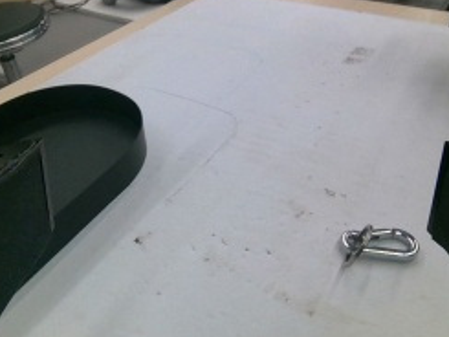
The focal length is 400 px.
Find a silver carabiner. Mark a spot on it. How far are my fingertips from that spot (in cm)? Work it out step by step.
Where the fingertips would meet: at (233, 159), depth ≈ 11.4 cm
Silver carabiner: at (358, 240), depth ≈ 25.8 cm
Ahead = object depth - fingertip depth = 25.8 - 11.4 = 14.4 cm
Right of the fingertips ≈ 9.3 cm
Down from the fingertips ≈ 6.2 cm
Total distance = sqrt(ahead^2 + right^2 + down^2) = sqrt(14.4^2 + 9.3^2 + 6.2^2) = 18.2 cm
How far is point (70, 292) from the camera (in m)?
0.245
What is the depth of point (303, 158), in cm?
33.4
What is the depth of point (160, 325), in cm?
22.6
